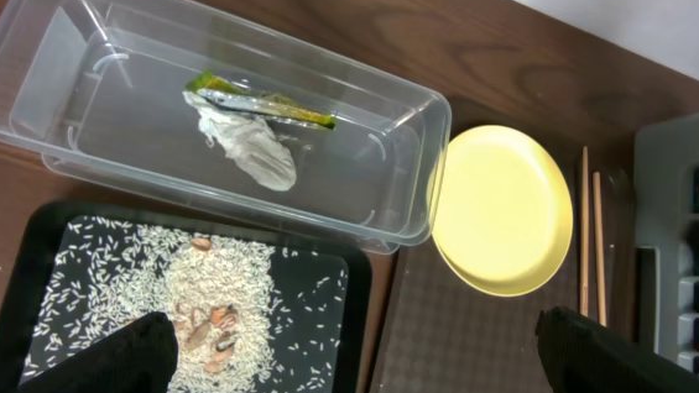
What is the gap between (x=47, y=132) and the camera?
32.3 cm

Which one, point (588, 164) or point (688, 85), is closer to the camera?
point (588, 164)

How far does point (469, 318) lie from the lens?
0.424 meters

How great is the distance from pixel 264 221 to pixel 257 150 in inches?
2.61

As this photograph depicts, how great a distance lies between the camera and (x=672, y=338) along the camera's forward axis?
1.426 ft

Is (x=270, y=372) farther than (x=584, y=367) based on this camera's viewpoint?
Yes

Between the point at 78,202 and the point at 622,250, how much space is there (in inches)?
23.29

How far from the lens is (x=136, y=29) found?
0.355 m

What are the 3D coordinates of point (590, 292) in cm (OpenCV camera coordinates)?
(28.6, 11.4, 47.2)

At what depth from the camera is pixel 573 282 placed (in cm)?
46.7

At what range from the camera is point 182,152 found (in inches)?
14.33

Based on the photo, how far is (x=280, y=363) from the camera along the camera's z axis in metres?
0.363

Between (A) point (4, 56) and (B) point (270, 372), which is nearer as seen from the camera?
(A) point (4, 56)

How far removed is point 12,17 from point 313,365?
1.137 feet

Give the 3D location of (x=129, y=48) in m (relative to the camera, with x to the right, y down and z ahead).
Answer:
(-0.201, -0.135, 0.363)

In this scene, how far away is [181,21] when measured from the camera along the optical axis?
1.106 ft

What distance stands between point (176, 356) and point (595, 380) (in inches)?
3.60

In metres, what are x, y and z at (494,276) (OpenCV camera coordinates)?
(0.158, 0.087, 0.437)

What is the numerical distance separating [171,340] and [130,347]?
18 millimetres

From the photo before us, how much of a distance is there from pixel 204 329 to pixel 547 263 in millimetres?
363

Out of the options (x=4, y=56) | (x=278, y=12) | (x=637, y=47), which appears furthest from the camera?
(x=637, y=47)

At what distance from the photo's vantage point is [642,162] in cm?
52.0

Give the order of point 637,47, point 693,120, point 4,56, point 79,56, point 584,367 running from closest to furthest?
point 584,367 → point 4,56 → point 79,56 → point 693,120 → point 637,47
